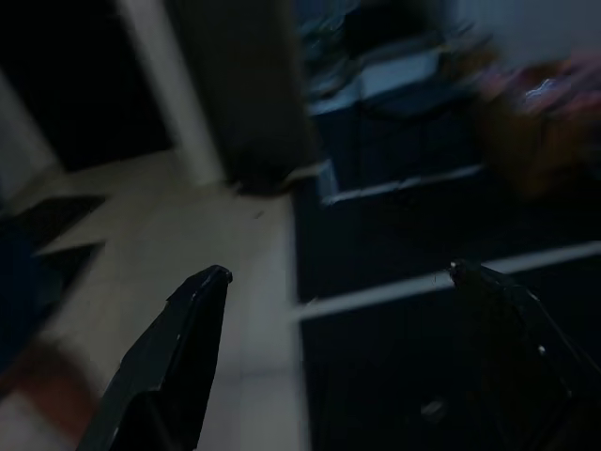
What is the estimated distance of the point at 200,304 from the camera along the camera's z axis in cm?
8.4

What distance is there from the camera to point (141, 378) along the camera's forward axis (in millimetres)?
68

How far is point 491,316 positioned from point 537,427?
0.081 feet

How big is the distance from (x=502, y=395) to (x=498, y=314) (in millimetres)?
17

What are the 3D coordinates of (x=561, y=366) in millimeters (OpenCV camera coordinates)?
(46, 26, 67)

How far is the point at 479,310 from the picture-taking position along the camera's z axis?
95 mm

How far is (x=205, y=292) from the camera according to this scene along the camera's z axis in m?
0.089

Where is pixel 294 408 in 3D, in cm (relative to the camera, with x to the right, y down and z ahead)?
(-2.4, 44.2, 89.7)

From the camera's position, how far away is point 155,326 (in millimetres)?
79

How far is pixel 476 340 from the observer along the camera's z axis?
95mm

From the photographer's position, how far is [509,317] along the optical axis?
0.082 meters

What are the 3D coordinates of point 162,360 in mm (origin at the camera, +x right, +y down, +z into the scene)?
(-26, 26, 70)

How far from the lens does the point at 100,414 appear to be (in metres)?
0.065

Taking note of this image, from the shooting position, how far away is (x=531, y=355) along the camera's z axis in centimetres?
7.3

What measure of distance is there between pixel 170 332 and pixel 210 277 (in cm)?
2.1
